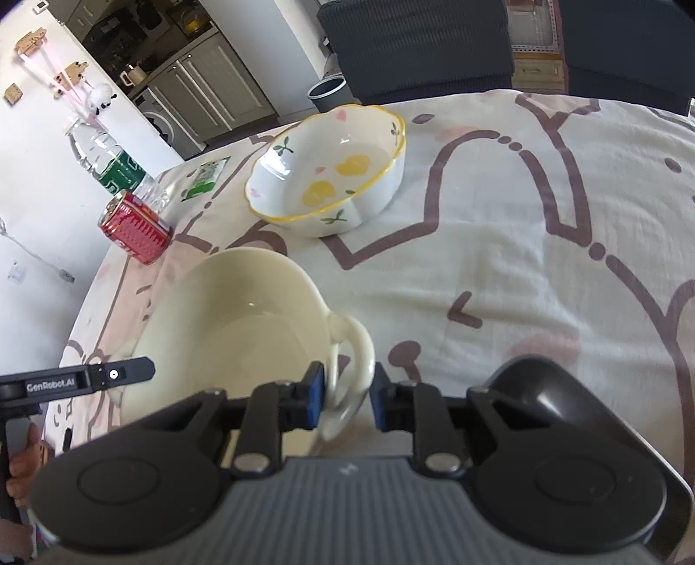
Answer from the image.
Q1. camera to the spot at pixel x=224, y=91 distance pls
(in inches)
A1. 74.4 in

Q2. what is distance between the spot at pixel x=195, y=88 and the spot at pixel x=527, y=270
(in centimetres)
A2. 259.4 cm

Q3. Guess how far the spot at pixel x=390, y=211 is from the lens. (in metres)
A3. 0.249 m

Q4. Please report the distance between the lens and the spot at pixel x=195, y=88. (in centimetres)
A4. 186.4 cm

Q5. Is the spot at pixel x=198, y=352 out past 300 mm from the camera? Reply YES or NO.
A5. NO

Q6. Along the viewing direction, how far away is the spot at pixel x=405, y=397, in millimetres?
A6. 95 mm

